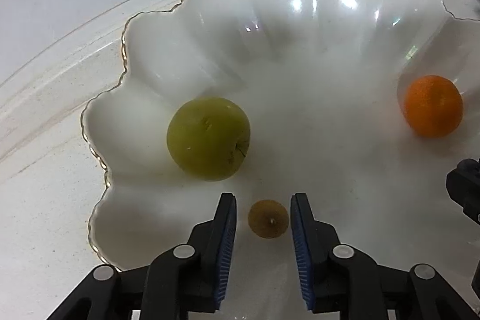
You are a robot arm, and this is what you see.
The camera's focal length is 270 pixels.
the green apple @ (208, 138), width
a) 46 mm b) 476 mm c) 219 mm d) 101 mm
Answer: a)
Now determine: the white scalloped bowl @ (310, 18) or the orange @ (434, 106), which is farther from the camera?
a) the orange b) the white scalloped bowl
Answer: b)
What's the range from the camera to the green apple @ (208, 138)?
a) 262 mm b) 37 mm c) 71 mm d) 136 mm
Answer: d)
